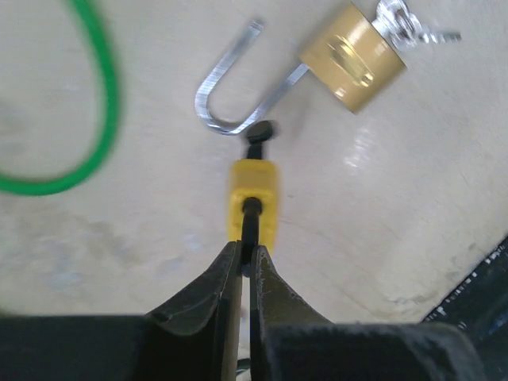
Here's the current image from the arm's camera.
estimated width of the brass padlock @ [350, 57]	5 centimeters
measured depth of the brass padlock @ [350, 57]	22 centimeters
